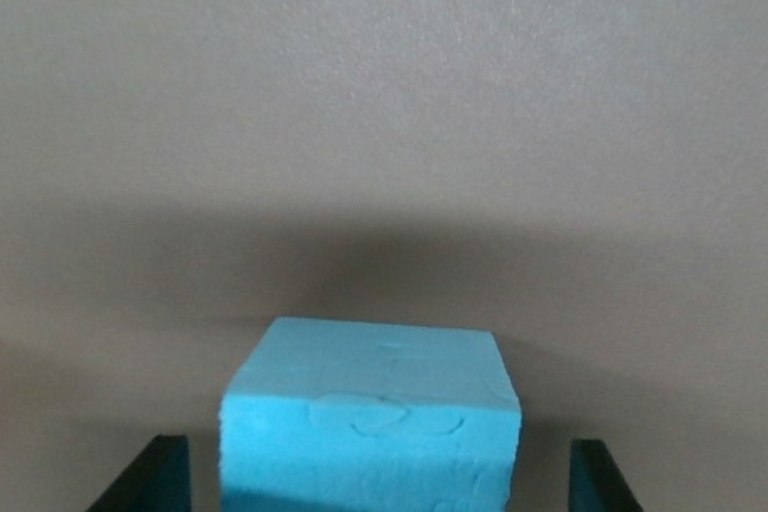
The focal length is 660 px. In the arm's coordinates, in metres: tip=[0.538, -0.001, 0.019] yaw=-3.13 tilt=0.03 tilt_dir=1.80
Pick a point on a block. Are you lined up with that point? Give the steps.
Block: pixel (371, 435)
Spot straight below the gripper: (381, 454)
Error right in the image ≈ 0.000 m
Error up in the image ≈ 0.021 m
Image right, in the arm's axes = (cos(yaw), sin(yaw)) = (cos(-3.13), sin(-3.13)) = (-1.000, -0.012)
Image up, in the arm's axes = (-sin(yaw), cos(yaw)) = (0.012, -1.000)
Move = error right * image right + error up * image up = 0.000 * (-1.000, -0.012) + 0.021 * (0.012, -1.000) = (0.000, -0.021) m
Target = tip + move = (0.538, -0.001) + (0.000, -0.021) = (0.538, -0.022) m
Distance to move = sqrt(0.000^2 + (-0.021)^2) = 0.021 m
Lined up (within 0.02 m)? 0.021 >= 0.02, so no
